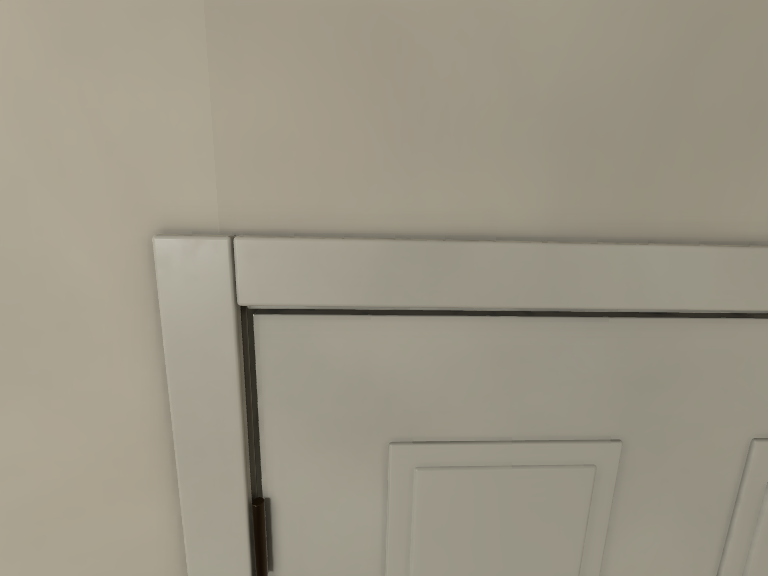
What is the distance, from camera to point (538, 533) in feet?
1.256

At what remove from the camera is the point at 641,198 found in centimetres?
32.3

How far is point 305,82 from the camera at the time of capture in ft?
0.953

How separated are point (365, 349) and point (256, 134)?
8.12 inches

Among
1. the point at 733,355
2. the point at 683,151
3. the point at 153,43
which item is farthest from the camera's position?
the point at 733,355

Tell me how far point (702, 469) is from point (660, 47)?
414mm

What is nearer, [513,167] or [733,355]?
[513,167]

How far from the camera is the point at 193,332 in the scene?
1.028 ft

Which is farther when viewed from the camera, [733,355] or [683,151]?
[733,355]

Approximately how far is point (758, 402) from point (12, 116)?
0.724 meters

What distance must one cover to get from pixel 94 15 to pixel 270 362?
30.3 cm

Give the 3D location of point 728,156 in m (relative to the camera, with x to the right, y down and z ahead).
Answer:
(0.302, -0.115, 0.319)

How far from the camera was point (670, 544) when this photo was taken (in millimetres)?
403

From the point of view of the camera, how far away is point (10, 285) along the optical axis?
311 mm

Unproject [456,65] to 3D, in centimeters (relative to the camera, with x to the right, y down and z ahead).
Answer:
(5.8, -17.9, 29.3)

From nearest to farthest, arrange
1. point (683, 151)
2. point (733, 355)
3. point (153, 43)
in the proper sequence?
1. point (153, 43)
2. point (683, 151)
3. point (733, 355)

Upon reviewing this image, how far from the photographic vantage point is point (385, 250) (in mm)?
307

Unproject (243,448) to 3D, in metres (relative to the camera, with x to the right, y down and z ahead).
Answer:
(-0.131, 0.150, 0.339)

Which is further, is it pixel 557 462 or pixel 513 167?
pixel 557 462

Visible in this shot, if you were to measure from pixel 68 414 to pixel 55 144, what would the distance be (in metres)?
0.239

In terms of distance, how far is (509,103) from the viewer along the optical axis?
0.988ft

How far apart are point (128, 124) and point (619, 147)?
0.407 meters

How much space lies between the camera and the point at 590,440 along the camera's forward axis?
1.213 feet
